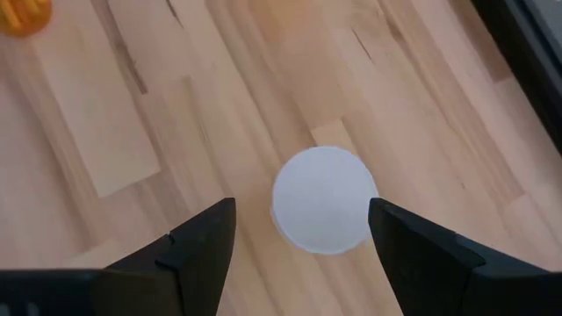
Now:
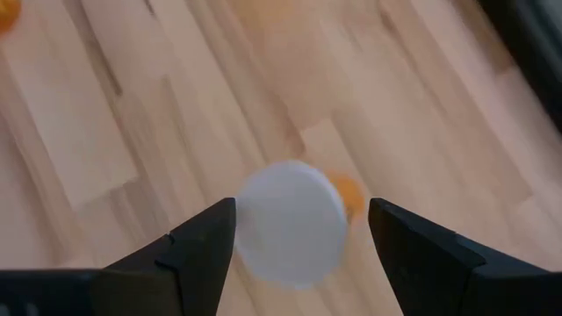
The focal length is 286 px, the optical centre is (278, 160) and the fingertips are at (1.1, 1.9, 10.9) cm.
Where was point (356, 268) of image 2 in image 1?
[362, 262]
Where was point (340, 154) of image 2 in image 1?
[349, 152]
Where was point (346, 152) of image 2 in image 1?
[355, 150]
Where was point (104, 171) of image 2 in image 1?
[130, 163]
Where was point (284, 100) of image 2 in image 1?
[297, 100]
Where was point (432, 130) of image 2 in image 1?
[435, 133]
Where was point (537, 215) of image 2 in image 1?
[530, 214]
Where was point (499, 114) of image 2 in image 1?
[496, 120]
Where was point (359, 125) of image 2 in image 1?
[367, 126]
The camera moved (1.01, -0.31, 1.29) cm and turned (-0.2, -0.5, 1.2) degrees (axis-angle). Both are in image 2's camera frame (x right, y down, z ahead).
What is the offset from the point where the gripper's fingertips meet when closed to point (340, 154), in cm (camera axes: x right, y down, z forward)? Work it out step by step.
Match in image 1: (349, 152)
Lens distortion: small, but there's too little parallax to triangulate reliably
Depth by eye ≈ 17.8 cm
Right of the camera = (x - centre x) · depth / focal length = (340 - 278) · 17.8 / 286 = 3.9 cm
Down from the camera = (y - centre y) · depth / focal length = (154 - 160) · 17.8 / 286 = -0.4 cm
Offset = (right, down, depth) - fingertips = (3.9, -0.4, 17.8) - (1.1, 1.9, 10.9) = (2.8, -2.3, 6.9) cm
Between the fingers? no
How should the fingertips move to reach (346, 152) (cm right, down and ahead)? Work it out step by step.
Match in image 1: (355, 150)
Lens distortion: small
Without the rotation = (355, 150) rotated by (0.2, 0.5, -1.2) degrees = (357, 147)
Parallax in x = 357 - 346 = 11 px
Pixels from centre = 357 - 278 = 79 px
Depth = (focal length · move right - pixels from centre · move ahead) / parallax = (286 · 1.01 - 79 · 1.29) / 11 = (288.86 - 101.91) / 11 = 186.95 / 11 = 17.0 cm
Right of the camera = (x - centre x) · depth / focal length = (346 - 278) · 17.0 / 286 = 4.0 cm
Down from the camera = (y - centre y) · depth / focal length = (152 - 160) · 17.0 / 286 = -0.5 cm
Offset = (right, down, depth) - fingertips = (4.0, -0.5, 17.0) - (1.1, 1.9, 10.9) = (2.9, -2.4, 6.1) cm
Between the fingers? no
